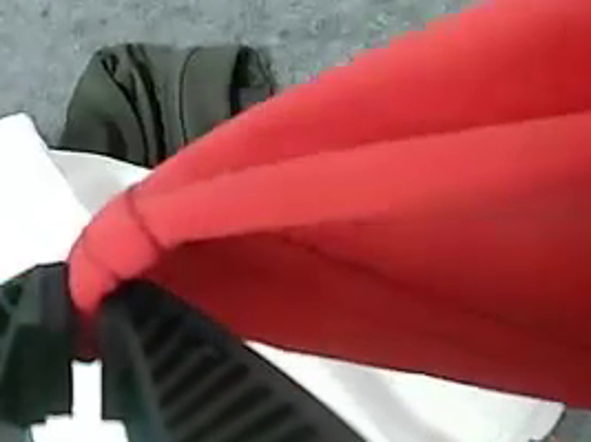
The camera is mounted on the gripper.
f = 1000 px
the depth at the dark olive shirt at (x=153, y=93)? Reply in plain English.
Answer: From the viewpoint of this photo, the dark olive shirt at (x=153, y=93) is 37.8 centimeters away.
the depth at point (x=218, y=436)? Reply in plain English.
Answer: From the viewpoint of this photo, point (x=218, y=436) is 10.1 centimeters away.
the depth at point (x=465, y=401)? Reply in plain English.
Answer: From the viewpoint of this photo, point (x=465, y=401) is 32.6 centimeters away.
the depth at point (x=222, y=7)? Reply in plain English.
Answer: From the viewpoint of this photo, point (x=222, y=7) is 41.4 centimeters away.
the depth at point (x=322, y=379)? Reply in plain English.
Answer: From the viewpoint of this photo, point (x=322, y=379) is 31.4 centimeters away.
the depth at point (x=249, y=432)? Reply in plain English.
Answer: From the viewpoint of this photo, point (x=249, y=432) is 10.1 centimeters away.
